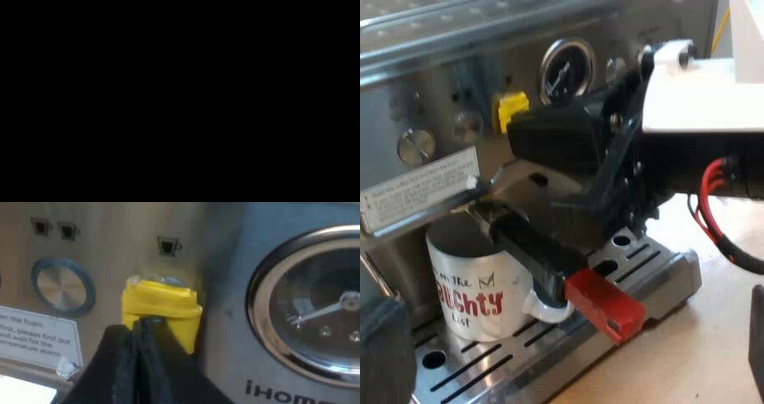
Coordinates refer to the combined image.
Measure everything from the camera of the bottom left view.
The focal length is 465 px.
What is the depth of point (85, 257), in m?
0.134
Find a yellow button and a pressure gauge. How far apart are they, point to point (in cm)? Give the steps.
Yellow button: pixel (160, 300), depth ≈ 12.3 cm
Pressure gauge: pixel (314, 312), depth ≈ 12.0 cm
Difference across the image ≈ 3.9 cm
Depth difference = 12.3 - 12.0 = 0.3 cm
Straight-line distance = √(difference across the image² + depth difference²) = √(3.9² + 0.3²) = 3.9 cm
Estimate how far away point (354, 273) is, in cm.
11.2
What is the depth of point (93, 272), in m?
0.136
